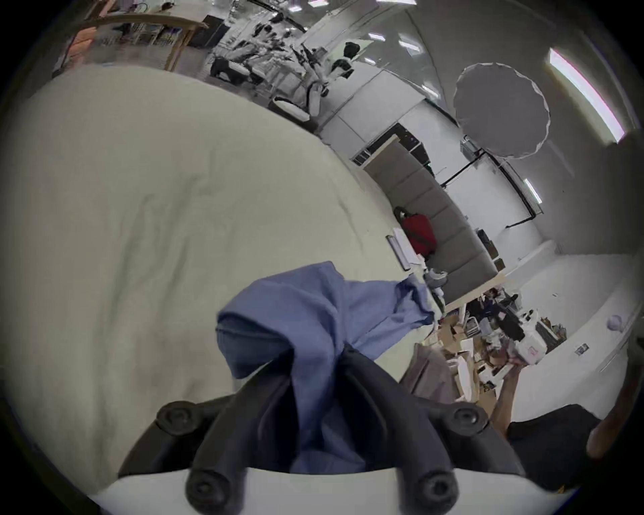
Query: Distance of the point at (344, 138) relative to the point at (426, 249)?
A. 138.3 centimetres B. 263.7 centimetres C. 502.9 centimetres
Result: B
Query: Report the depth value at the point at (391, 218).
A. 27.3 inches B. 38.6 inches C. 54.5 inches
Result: B
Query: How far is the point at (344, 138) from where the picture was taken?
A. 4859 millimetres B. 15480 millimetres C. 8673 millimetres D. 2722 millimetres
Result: D
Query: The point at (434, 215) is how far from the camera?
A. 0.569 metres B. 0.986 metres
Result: B
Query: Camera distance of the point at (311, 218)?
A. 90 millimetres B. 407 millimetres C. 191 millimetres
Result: B
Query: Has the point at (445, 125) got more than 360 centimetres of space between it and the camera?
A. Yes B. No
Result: A
